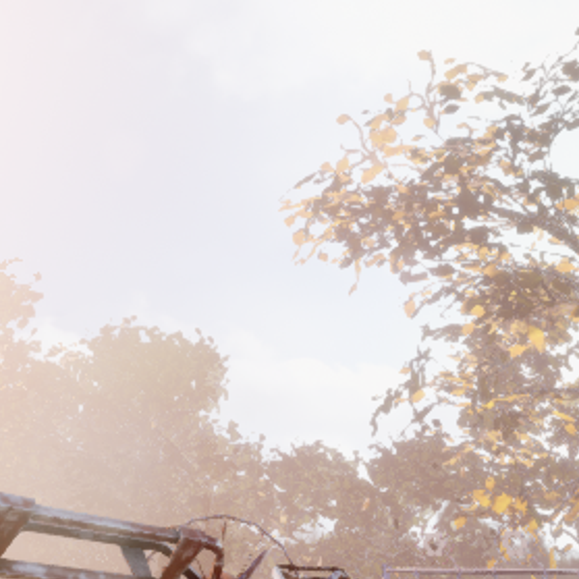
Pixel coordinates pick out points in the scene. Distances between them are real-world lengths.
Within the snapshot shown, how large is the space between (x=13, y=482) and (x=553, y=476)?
58726 mm

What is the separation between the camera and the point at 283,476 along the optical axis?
6841cm

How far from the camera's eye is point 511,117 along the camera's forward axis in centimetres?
2391

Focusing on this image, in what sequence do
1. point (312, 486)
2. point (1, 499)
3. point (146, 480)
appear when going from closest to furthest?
point (1, 499), point (146, 480), point (312, 486)

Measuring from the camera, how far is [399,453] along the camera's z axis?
6026 centimetres

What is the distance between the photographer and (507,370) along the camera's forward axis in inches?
2312

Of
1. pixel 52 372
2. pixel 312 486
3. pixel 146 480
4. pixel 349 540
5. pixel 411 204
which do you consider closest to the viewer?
pixel 411 204

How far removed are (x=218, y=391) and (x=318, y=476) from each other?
1269 cm

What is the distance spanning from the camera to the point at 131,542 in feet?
6.26

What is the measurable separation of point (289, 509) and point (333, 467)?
6.30 metres

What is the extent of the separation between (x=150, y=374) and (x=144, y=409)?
3478mm

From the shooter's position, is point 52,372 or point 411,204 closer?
point 411,204

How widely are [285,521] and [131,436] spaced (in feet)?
70.4

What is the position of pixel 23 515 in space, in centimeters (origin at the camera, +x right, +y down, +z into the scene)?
(-57, 47, 145)

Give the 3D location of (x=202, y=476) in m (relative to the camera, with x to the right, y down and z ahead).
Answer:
(-7.92, 16.09, 60.63)

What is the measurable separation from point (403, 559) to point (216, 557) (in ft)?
178

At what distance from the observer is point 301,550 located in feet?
203

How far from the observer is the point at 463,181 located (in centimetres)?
3117

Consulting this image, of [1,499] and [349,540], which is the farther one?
[349,540]

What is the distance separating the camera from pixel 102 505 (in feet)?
176

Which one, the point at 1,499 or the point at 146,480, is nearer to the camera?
the point at 1,499

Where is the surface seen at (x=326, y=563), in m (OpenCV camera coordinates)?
(2.71, 21.31, 56.10)

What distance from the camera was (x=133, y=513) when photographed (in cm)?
5530
